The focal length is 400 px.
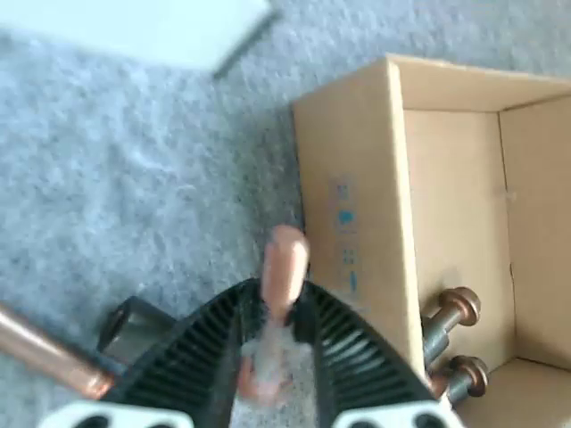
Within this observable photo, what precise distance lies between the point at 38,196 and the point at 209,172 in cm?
5.1

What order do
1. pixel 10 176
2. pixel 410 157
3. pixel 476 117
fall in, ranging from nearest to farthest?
pixel 10 176
pixel 410 157
pixel 476 117

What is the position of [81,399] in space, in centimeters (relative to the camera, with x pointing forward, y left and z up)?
(11.8, 6.3, -5.4)

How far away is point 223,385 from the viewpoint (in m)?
0.090

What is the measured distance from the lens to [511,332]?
0.781ft

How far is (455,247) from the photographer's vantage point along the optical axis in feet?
0.691

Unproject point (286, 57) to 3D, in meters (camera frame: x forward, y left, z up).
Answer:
(0.158, 0.004, 0.061)

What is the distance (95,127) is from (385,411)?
0.356ft

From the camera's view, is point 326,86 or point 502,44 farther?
point 502,44

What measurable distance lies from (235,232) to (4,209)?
6.8cm

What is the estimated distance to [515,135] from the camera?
22.4 centimetres

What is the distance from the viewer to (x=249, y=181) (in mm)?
148

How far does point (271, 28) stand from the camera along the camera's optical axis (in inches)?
6.06

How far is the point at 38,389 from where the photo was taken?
0.368 ft

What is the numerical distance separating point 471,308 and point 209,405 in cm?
14.3

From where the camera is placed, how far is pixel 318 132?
0.478 feet

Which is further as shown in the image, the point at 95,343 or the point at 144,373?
the point at 95,343

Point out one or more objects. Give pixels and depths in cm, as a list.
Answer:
- pinkish rod (285, 259): 10.3 cm
